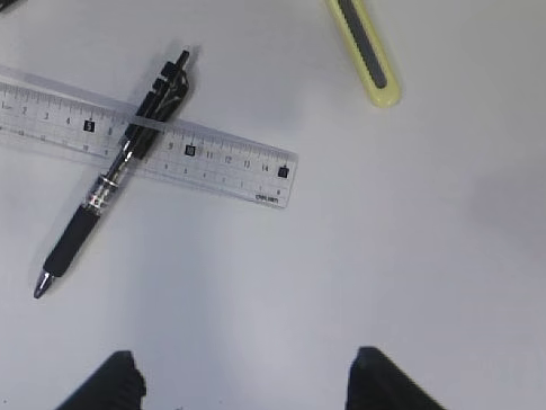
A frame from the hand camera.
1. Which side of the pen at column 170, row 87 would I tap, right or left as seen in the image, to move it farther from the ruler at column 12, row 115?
Left.
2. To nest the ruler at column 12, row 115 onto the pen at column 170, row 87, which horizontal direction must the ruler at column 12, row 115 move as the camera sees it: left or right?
Right.
